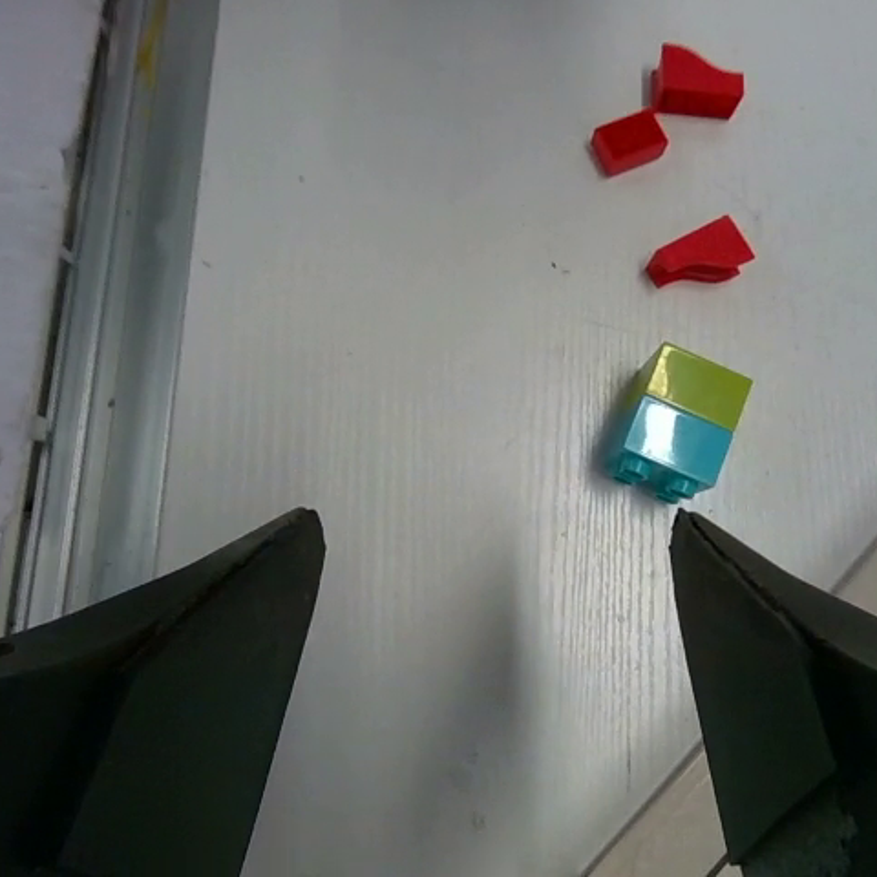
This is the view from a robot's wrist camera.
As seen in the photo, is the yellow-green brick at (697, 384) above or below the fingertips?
The yellow-green brick at (697, 384) appears above the fingertips in the photo.
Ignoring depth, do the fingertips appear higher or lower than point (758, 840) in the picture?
The fingertips are higher in the picture.
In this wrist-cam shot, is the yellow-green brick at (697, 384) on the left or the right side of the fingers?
Pretty sure it's right.
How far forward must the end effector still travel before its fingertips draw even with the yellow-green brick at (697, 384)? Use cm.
7.9 centimetres ahead.
